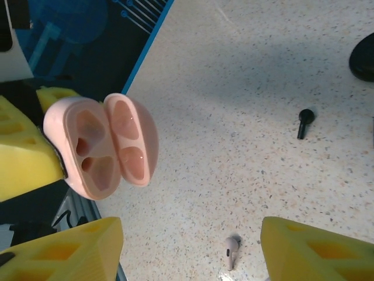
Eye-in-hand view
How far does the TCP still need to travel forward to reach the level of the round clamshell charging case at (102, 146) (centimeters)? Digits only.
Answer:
2.8
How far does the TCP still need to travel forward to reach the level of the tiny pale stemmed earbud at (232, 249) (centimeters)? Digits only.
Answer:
9.9
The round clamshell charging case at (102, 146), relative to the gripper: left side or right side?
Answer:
left
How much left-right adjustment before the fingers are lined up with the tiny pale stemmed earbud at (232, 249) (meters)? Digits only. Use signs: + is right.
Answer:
0.045
